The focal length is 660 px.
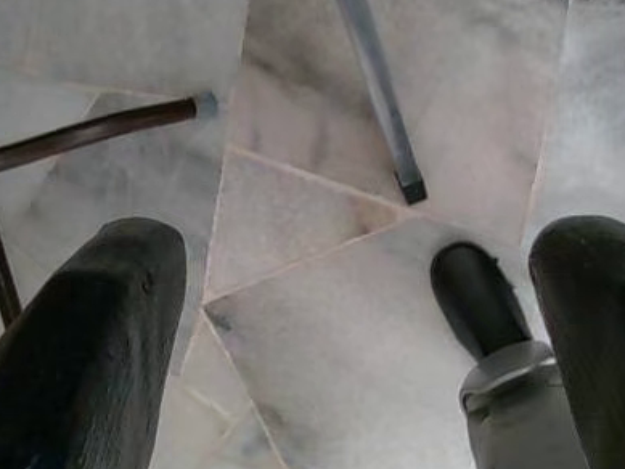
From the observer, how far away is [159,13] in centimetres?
65.9

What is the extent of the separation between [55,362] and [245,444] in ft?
2.176

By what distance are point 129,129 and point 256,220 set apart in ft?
0.504

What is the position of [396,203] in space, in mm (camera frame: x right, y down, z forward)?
(84, -31, 654)

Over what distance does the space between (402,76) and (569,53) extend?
6.37 inches

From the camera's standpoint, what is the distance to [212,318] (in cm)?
68.3

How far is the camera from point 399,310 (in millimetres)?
664

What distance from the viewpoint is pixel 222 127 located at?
0.663 m

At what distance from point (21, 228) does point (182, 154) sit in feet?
0.626

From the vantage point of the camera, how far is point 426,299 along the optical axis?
26.01 inches

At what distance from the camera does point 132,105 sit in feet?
2.201

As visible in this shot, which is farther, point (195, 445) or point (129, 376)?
point (195, 445)

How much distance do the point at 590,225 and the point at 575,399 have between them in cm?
2.5

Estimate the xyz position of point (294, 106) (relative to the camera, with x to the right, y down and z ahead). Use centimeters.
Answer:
(-1.7, -12.7, 65.4)

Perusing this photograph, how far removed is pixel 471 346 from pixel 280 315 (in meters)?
0.191

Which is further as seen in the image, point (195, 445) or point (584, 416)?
point (195, 445)

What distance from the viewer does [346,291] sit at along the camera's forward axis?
66.7 cm

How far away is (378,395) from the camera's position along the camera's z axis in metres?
0.675

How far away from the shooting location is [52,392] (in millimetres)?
61

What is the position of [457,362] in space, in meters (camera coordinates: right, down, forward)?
(0.145, 0.128, 0.664)
